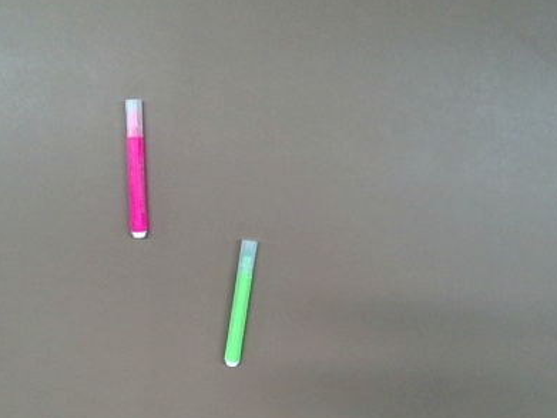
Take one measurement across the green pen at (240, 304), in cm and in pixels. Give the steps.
Physical span ≈ 13.3 cm
Edge pixels: (231, 366), (250, 240)
Span in pixels = sqrt((250 - 231)^2 + (366 - 240)^2) = 127 px
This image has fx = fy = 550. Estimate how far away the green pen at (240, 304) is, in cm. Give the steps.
Distance = focal length * physical span / span in pixels = 550 * 13.3 / 127 = 57.6 cm
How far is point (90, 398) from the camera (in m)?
0.59
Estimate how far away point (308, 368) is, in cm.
58.3
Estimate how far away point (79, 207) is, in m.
0.55
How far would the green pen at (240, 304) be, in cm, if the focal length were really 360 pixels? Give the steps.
Distance = focal length * physical span / span in pixels = 360 * 13.3 / 127 = 37.7 cm
